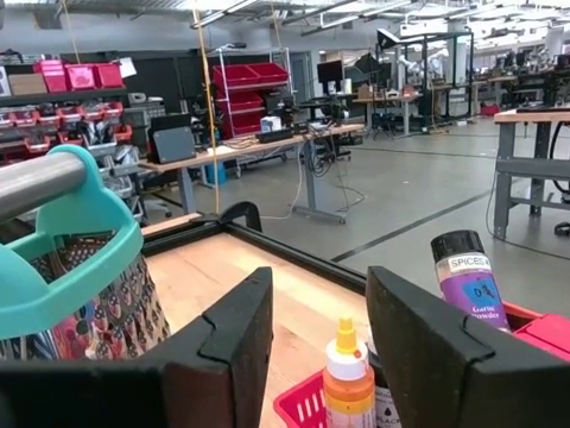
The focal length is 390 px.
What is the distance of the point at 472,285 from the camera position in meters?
0.328

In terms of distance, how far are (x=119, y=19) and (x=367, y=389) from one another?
5.213 meters

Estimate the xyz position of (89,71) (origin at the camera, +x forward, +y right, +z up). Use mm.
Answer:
(2007, -1033, 750)

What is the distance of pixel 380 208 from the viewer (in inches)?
133.71

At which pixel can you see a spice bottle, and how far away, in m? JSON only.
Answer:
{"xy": [468, 279], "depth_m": 0.331}

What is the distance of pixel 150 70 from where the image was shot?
4.562m

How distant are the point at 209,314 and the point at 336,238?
9.268 ft

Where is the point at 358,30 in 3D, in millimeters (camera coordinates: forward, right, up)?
(5467, 1040, 2614)

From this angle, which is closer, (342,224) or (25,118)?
(25,118)

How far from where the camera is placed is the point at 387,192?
150.59 inches

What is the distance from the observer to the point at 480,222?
2824 mm

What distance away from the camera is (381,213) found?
128.37 inches

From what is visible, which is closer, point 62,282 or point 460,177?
point 62,282

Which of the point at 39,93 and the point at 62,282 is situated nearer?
the point at 62,282

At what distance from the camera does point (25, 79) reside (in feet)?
6.114

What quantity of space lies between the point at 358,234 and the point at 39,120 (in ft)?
6.947

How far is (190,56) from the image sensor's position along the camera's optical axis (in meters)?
4.805

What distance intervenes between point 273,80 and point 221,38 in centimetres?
85.8
